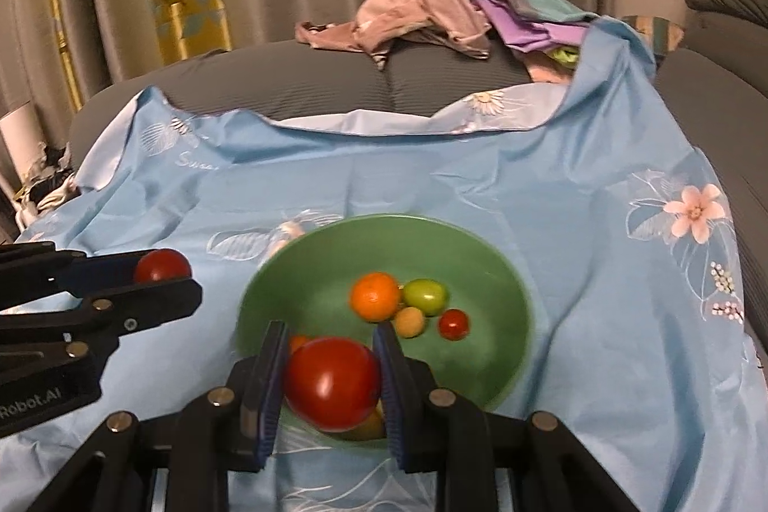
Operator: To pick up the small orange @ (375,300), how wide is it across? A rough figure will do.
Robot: 4 centimeters
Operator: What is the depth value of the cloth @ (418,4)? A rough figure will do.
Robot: 48 centimeters
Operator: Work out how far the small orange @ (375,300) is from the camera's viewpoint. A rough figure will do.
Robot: 29 centimeters
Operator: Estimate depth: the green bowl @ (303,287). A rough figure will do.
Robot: 31 centimeters
